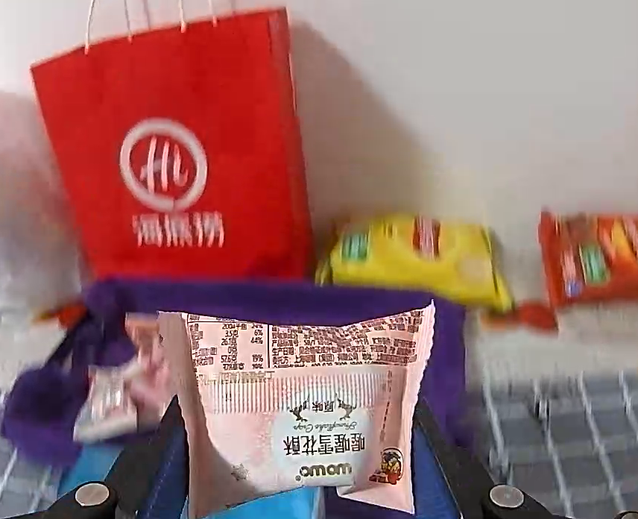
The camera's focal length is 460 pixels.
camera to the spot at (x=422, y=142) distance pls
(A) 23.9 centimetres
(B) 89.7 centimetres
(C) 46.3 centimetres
C
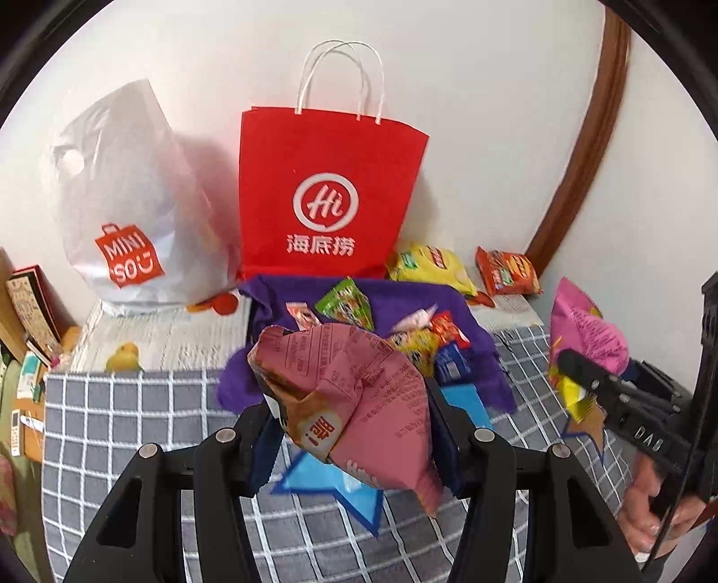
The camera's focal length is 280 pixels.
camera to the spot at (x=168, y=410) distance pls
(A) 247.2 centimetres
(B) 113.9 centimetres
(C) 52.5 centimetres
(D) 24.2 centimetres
D
